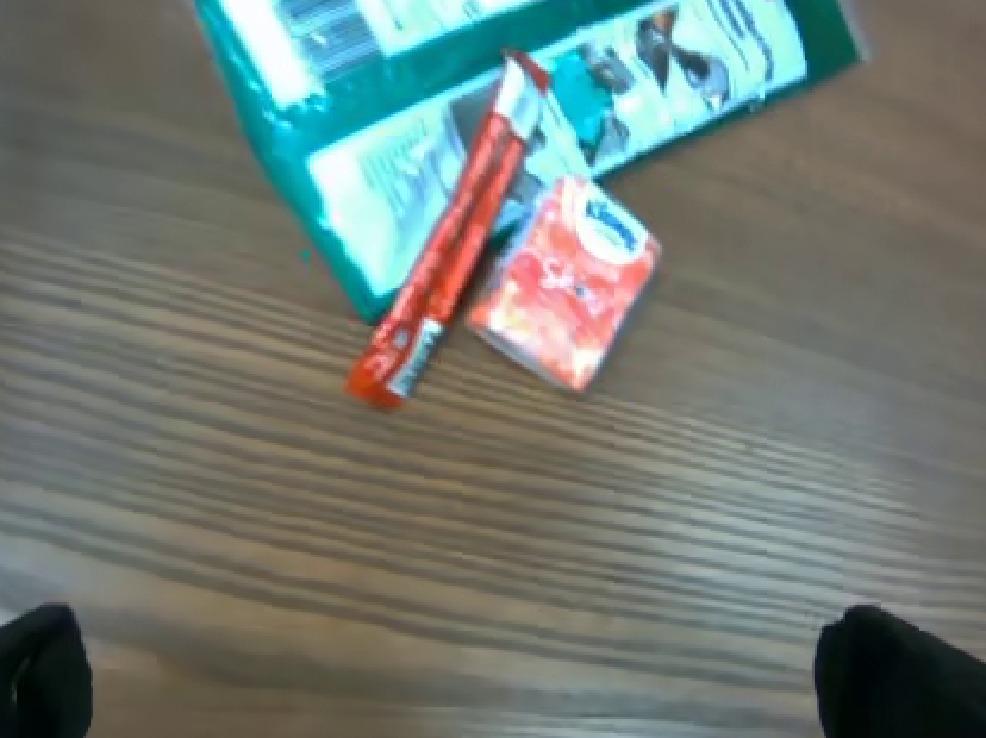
Operator: In the wrist-mounted camera's picture, how far above or below the tool's aim does the green packet at [677, 32] appear?
Robot: up 0.06 metres
Operator: In the left-right direction, how far is the barcode at [332, 36] from the fingers?
Robot: left 0.05 metres
Operator: Horizontal alignment with the orange-red Kleenex tissue pack requires moving which way, left or right?
Robot: right
